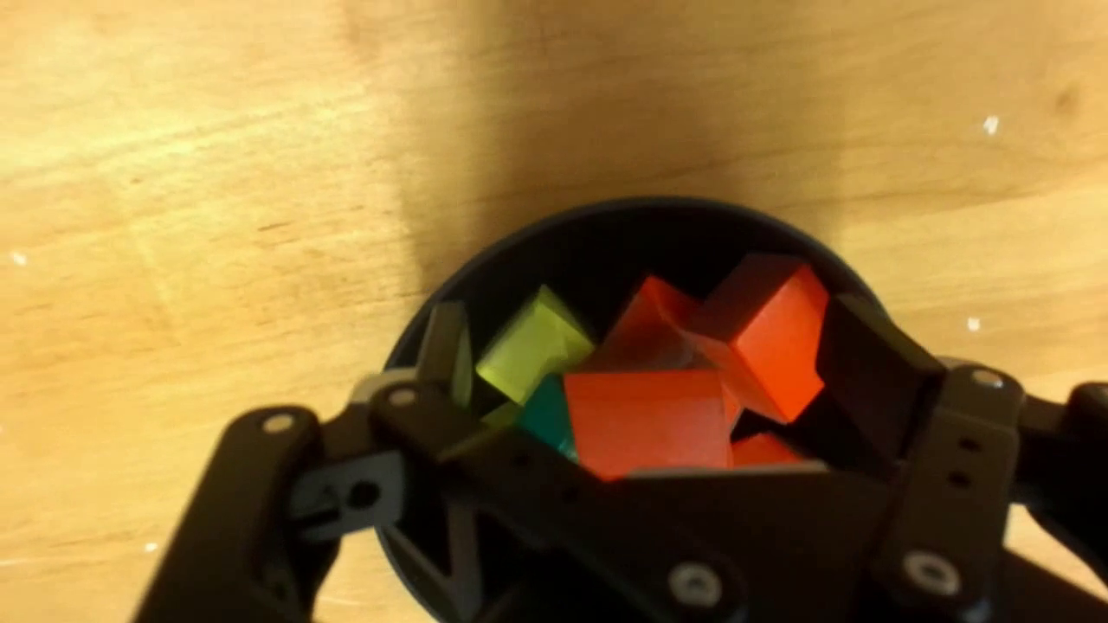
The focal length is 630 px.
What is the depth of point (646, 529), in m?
0.08
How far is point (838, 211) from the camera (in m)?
0.24
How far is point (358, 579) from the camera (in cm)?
28.1
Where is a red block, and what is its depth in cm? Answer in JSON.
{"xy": [648, 421], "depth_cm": 18.6}
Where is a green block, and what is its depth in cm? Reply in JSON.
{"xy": [548, 411], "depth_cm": 20.5}
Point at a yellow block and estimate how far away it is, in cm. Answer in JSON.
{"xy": [532, 345], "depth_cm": 21.5}
